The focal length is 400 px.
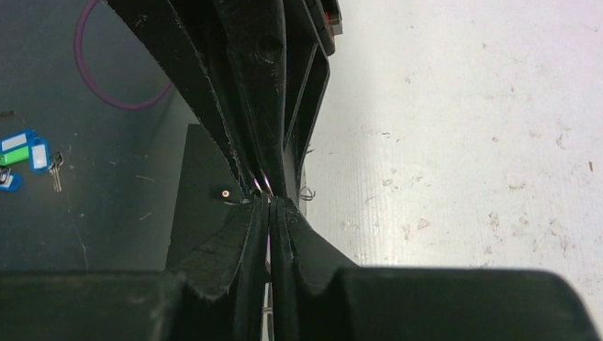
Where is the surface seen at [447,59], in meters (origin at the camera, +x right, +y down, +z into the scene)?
(0.191, -0.147, 0.529)

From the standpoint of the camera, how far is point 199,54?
0.432 feet

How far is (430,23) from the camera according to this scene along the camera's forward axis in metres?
0.55

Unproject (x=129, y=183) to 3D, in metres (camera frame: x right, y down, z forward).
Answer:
(-0.203, 0.016, 0.459)

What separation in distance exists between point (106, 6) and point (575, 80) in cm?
64.3

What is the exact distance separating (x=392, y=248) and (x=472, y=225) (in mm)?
94

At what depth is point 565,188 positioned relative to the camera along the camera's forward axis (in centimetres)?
47.3

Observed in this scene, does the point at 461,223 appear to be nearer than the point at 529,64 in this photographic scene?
Yes

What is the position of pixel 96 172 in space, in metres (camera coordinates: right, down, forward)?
(-0.246, 0.003, 0.463)

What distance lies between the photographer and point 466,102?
0.51 meters

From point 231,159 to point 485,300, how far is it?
12.8 cm

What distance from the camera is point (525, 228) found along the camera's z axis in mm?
456

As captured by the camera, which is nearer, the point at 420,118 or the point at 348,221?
the point at 348,221

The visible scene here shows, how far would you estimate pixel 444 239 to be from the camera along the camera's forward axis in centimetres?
44.9

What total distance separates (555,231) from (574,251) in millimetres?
26

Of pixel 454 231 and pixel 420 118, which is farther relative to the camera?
pixel 420 118

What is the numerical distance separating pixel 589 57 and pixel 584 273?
285mm

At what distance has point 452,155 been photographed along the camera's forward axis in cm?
48.3

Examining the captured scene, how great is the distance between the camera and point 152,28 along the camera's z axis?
0.409ft

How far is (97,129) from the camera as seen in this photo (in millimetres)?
482

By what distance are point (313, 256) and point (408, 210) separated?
1.275 ft
